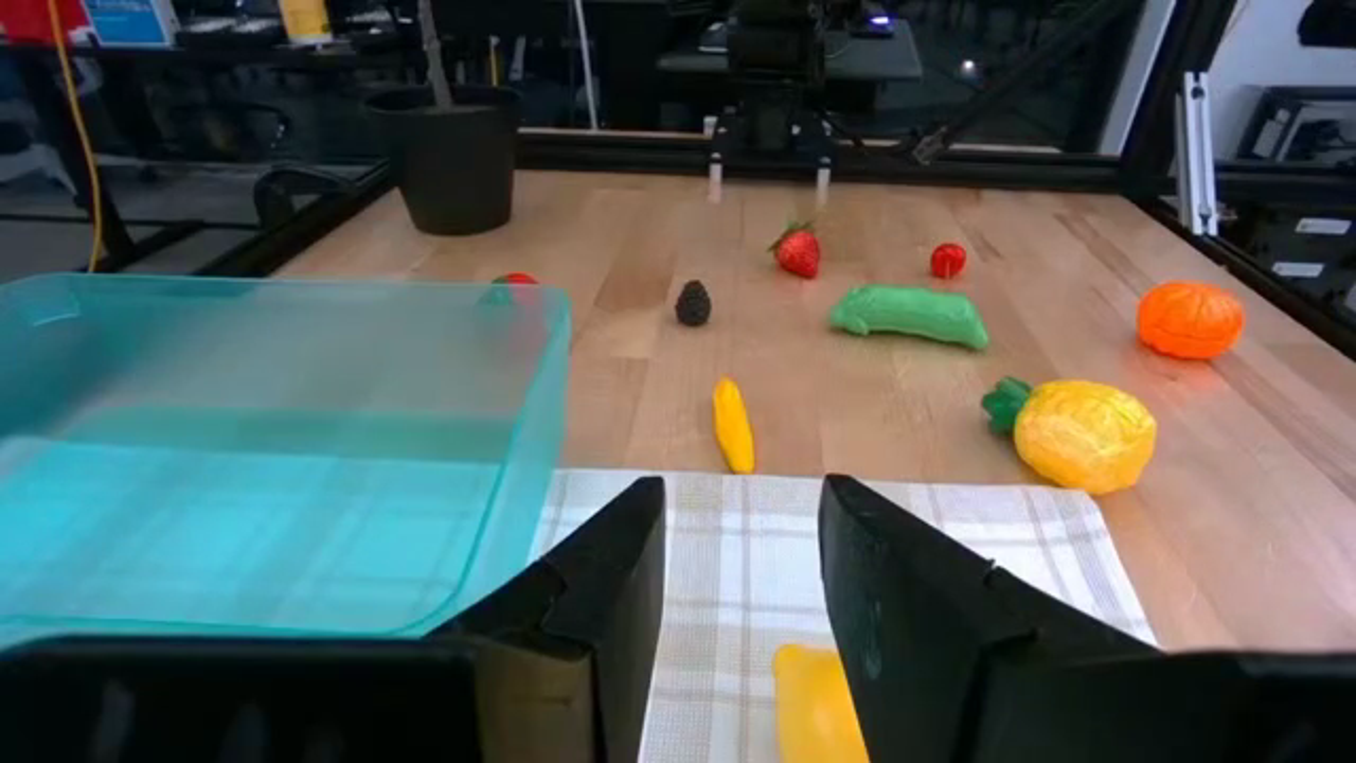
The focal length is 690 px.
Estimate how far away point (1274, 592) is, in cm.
26.3
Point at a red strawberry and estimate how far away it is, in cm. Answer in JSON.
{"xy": [793, 246], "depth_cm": 49.8}
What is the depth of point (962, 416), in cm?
36.0
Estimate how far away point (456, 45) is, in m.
1.044
